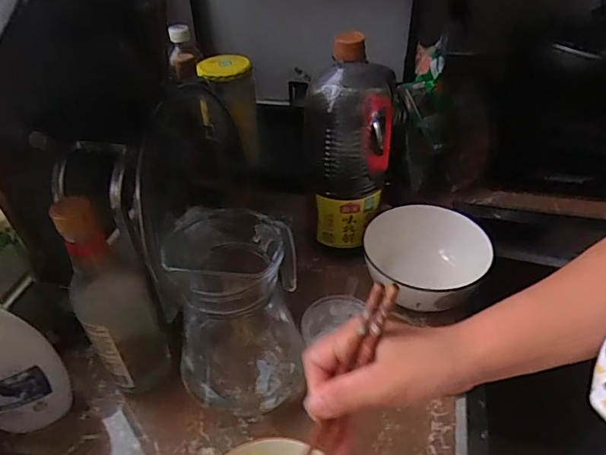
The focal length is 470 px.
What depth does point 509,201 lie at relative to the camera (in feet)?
2.472

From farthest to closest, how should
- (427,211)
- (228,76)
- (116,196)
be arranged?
1. (228,76)
2. (427,211)
3. (116,196)

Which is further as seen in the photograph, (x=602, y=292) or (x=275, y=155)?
(x=275, y=155)

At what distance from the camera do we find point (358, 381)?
1.017 feet

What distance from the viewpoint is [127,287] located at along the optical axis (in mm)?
453

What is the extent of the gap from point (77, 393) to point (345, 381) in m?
0.353

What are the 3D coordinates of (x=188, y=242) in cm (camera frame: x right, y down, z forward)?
(-11.1, 1.4, 45.0)

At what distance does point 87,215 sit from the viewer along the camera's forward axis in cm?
38.5

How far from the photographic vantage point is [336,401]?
0.311 metres

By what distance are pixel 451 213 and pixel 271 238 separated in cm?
28.6

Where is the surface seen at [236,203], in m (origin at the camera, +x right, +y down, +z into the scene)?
(-0.103, -0.037, 0.723)

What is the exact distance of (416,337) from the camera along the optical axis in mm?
312

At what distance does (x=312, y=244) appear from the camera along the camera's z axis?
69.5 cm

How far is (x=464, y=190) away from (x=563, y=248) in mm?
179

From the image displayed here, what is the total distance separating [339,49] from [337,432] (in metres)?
0.379

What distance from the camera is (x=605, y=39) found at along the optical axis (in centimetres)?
79.9

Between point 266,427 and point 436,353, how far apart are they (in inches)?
9.80

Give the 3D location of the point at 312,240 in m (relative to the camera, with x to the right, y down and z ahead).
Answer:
(0.014, 0.019, 0.704)

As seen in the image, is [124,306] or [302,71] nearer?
[124,306]

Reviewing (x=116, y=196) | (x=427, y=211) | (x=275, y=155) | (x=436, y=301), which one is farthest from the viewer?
(x=275, y=155)

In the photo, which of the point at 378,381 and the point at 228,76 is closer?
the point at 378,381

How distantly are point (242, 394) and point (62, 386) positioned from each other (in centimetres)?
18.3

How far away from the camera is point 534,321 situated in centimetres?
30.8
